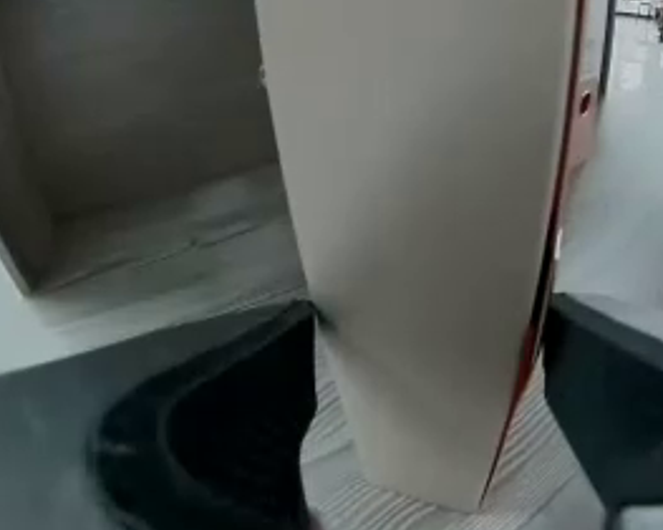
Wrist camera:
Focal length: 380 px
[INFO] camera-to-point (608, 182) distance: 34.1 centimeters
[INFO] closer to camera (point (591, 235) vs point (235, 124)): point (591, 235)
[INFO] distance from camera to point (253, 71): 42.3 centimeters
[INFO] depth to point (243, 29): 38.7 centimeters
[INFO] range to point (238, 69): 41.5 centimeters
[INFO] direct distance point (238, 69)–point (608, 182): 45.0 centimeters
[INFO] point (250, 109) distance from viewpoint: 45.1 centimeters
